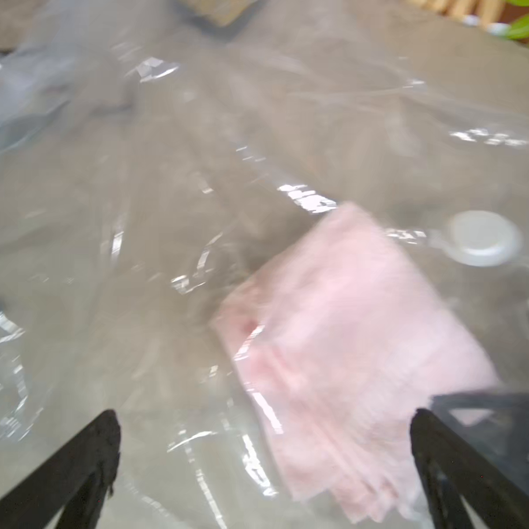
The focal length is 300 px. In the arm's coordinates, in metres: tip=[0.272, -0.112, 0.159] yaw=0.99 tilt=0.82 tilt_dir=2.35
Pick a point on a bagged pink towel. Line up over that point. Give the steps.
Bagged pink towel: pixel (347, 342)
Where the gripper would land: (227, 392)
Error right in the image ≈ 0.090 m
Error up in the image ≈ 0.035 m
Image right, in the arm's axes = (cos(yaw), sin(yaw)) = (cos(0.99), sin(0.99)) = (0.549, 0.836)
Image up, in the arm's axes = (-sin(yaw), cos(yaw)) = (-0.836, 0.549)
Move = error right · image right + error up · image up = 0.090 · (0.549, 0.836) + 0.035 · (-0.836, 0.549) = (0.020, 0.094) m
Goal = tip + move = (0.272, -0.112) + (0.020, 0.094) = (0.292, -0.018) m
Distance to move = √(0.020² + 0.094²) = 0.096 m
Lined up to begin with (within 0.02 m)? 0.096 ≥ 0.02, so no
